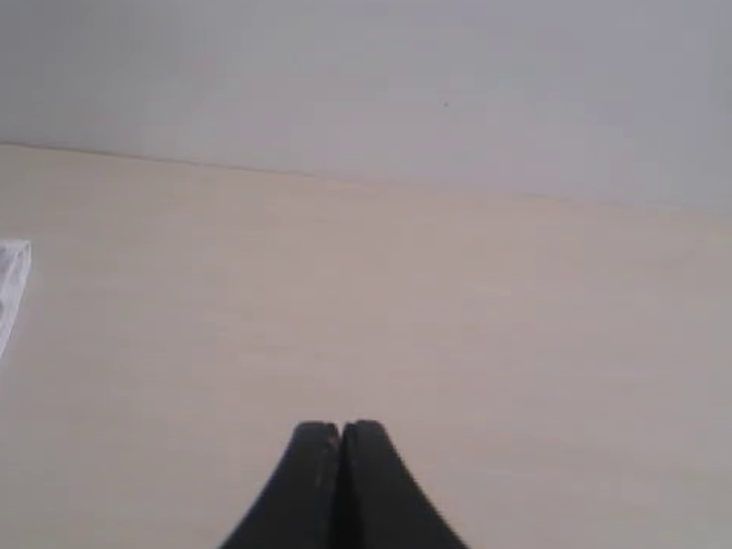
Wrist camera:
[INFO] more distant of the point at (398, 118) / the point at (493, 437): The point at (398, 118)
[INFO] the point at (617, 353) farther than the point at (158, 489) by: 14.2 cm
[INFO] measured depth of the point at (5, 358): 41.7 cm
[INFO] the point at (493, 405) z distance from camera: 43.1 cm
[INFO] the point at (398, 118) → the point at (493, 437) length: 33.6 cm
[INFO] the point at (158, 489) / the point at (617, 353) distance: 29.7 cm
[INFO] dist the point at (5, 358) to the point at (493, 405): 27.4 cm
